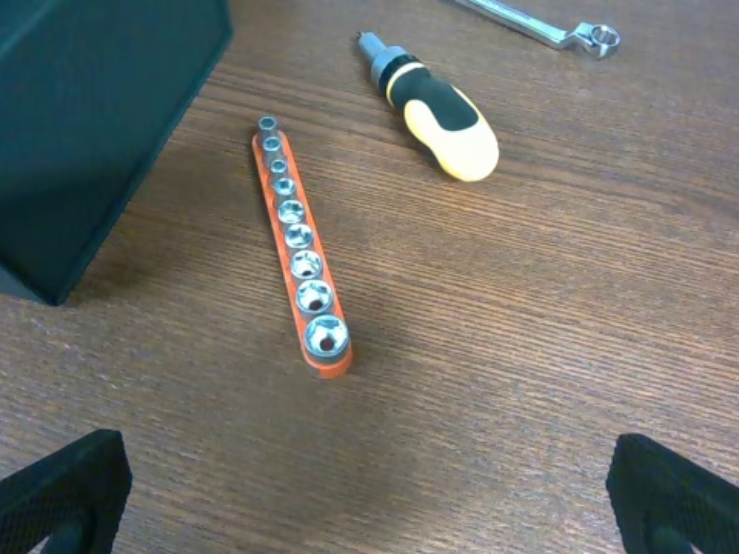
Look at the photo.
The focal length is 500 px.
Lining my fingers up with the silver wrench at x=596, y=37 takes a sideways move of 13.0 cm right.
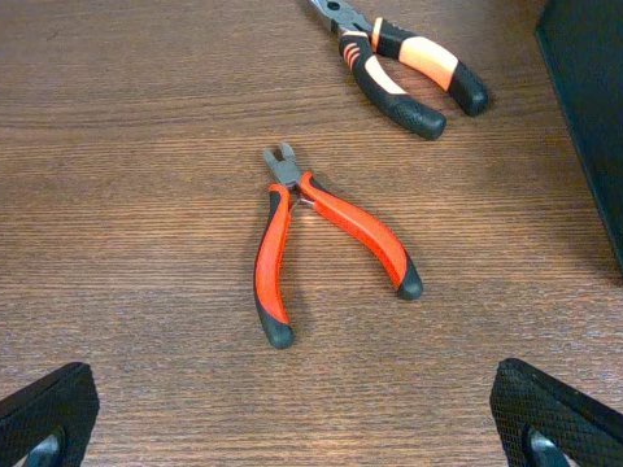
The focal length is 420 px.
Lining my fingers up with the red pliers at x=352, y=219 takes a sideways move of 2.7 cm right.
